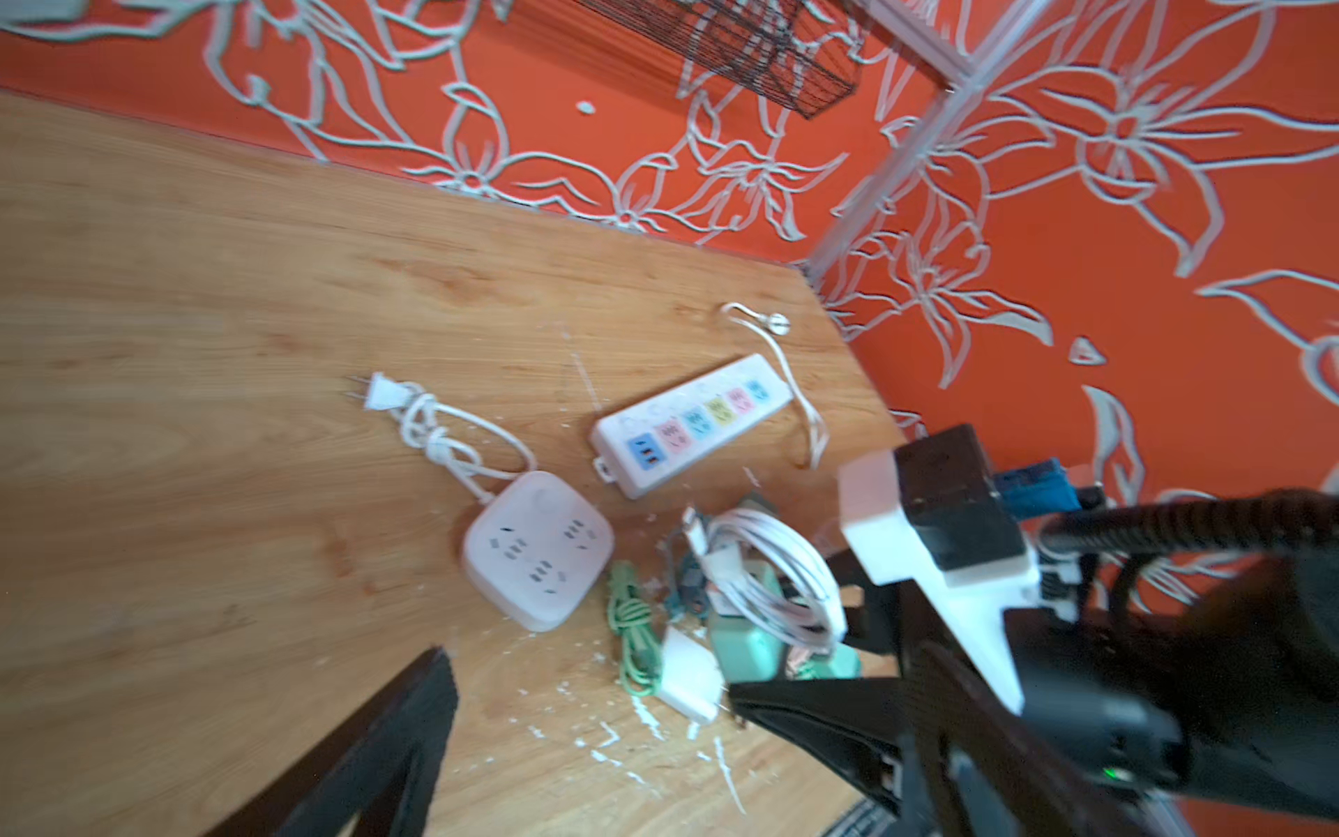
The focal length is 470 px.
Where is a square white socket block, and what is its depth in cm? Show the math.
Position in the image: (541, 538)
Edges: (484, 508), (589, 589)
Span in the image = √((589 − 484)² + (589 − 508)²) = 133 px
True span ≈ 10.1 cm
Distance = focal length × true span ÷ span in the image = 470 × 10.1 ÷ 133 = 35.7 cm
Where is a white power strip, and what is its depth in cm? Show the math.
Position in the image: (667, 431)
Edges: (670, 390), (709, 454)
Span in the image = √((709 − 670)² + (454 − 390)²) = 75 px
True span ≈ 8.2 cm
Distance = focal length × true span ÷ span in the image = 470 × 8.2 ÷ 75 = 51.4 cm
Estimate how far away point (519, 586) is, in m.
0.34
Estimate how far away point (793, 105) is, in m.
0.61
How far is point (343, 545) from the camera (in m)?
0.33
